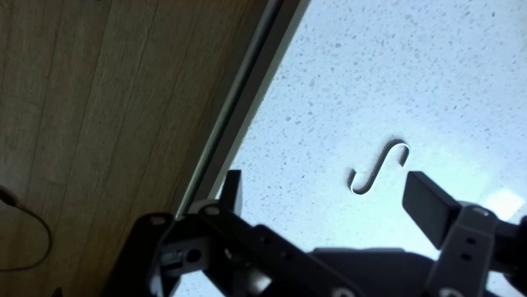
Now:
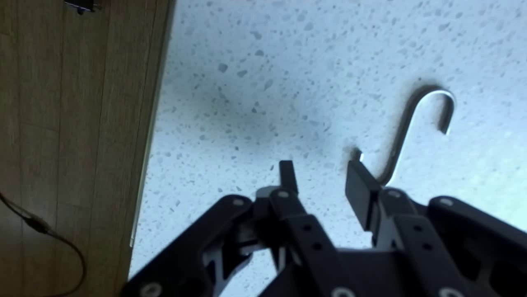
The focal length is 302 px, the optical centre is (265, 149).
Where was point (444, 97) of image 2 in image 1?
[404, 147]
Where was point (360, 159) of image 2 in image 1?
[354, 176]
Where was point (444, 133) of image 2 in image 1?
[402, 166]
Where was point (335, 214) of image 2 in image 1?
[334, 207]
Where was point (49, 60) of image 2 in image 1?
[42, 36]
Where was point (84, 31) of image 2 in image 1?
[83, 14]
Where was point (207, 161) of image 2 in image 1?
[266, 169]
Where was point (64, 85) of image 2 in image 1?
[55, 62]
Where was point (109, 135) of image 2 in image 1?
[95, 116]
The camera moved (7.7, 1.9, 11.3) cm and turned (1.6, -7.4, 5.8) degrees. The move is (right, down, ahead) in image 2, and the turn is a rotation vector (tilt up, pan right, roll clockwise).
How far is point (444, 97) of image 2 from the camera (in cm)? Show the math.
Same point in image 1: (404, 147)
Lens distortion: small
Without the rotation = (404, 147) rotated by (-1.6, 7.4, -5.8) degrees = (454, 138)
Disparity in y = 138 - 97 = 41 px
Pixels from centre = 138 - 149 = -11 px
Depth = (focal length × move down - pixels from centre × move ahead) / disparity = (302 × 1.9 - (-11) × 11.3) / 41 = (573.8 - (-124.3)) / 41 = 698.1 / 41 = 17.0 cm
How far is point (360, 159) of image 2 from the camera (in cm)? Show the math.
Same point in image 1: (354, 176)
Lens distortion: small
Without the rotation = (354, 176) rotated by (-1.6, 7.4, -5.8) degrees = (401, 174)
Disparity in x = 401 - 360 = 41 px
Pixels from centre = 401 - 265 = 136 px
Depth = (focal length × move right - pixels from centre × move ahead) / disparity = (302 × 7.7 - 136 × 11.3) / 41 = (2325.4 - 1536.8) / 41 = 788.6 / 41 = 19.2 cm
